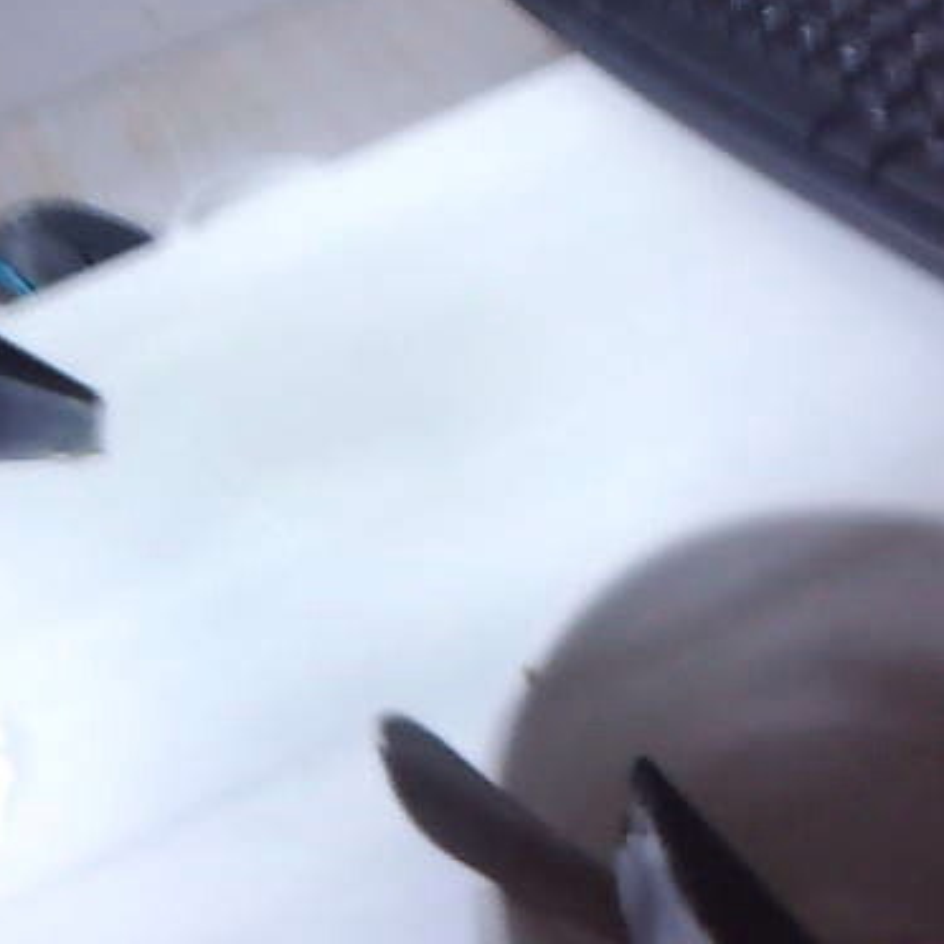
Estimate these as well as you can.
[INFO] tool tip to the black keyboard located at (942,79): 35.2 centimeters.
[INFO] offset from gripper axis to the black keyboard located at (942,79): 18.8 centimeters to the right; 4.2 centimeters down.
